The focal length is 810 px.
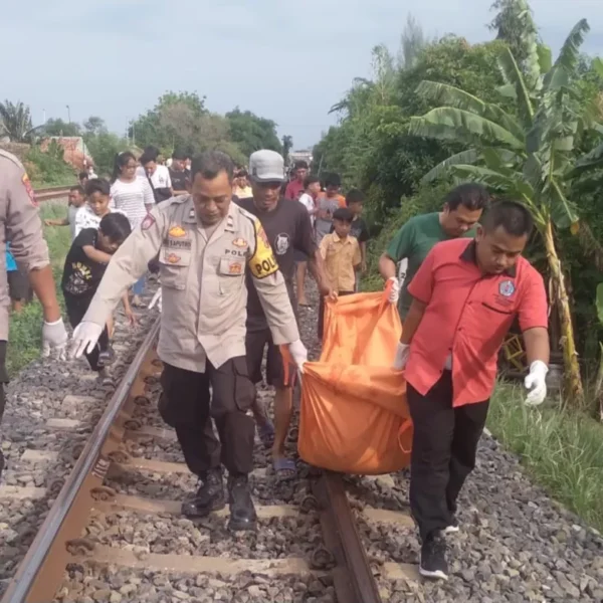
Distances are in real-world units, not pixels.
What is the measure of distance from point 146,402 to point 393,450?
8.29ft

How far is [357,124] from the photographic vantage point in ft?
86.0

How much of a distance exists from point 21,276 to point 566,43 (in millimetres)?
6460

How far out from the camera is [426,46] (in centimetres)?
1795

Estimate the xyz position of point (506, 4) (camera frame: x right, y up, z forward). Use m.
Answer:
(6.60, 9.58, 26.27)

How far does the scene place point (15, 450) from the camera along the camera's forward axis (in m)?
5.27

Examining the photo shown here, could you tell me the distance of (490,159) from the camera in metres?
8.48

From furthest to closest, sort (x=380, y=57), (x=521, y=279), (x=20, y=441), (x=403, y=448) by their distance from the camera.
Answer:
(x=380, y=57), (x=20, y=441), (x=403, y=448), (x=521, y=279)

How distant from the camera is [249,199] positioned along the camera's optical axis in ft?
17.4

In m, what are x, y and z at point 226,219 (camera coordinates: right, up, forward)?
(-0.37, 0.41, 4.04)

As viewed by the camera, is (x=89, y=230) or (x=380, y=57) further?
(x=380, y=57)

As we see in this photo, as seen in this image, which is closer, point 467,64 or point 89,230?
point 89,230

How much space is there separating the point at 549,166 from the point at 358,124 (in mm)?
17501

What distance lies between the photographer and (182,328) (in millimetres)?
4082

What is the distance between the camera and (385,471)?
4559mm

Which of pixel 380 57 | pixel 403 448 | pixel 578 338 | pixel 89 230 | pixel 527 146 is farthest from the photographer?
pixel 380 57

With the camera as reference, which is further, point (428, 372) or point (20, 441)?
point (20, 441)

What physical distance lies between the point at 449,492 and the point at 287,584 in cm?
98

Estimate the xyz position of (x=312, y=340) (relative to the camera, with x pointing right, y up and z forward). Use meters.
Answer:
(0.12, -0.43, 8.98)

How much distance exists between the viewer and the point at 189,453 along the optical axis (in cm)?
441

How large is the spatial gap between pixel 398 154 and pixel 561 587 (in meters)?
13.1

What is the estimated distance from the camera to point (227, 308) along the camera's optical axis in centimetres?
408

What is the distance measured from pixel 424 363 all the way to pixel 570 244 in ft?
22.1
